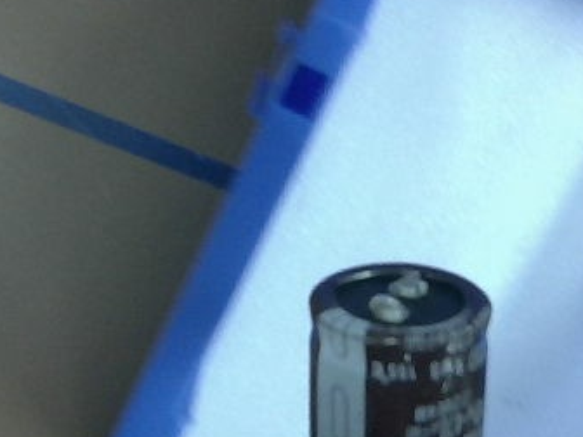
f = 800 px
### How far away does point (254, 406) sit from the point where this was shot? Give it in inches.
I'd estimate 13.8 inches.

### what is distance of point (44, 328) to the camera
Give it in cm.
I'd say 34.1 centimeters.

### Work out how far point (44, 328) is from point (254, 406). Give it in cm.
Around 9.4 centimeters.

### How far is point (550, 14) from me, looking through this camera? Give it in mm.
Its depth is about 307 millimeters.

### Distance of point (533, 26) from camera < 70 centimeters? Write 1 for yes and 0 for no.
1

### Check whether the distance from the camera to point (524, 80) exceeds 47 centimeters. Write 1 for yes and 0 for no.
0

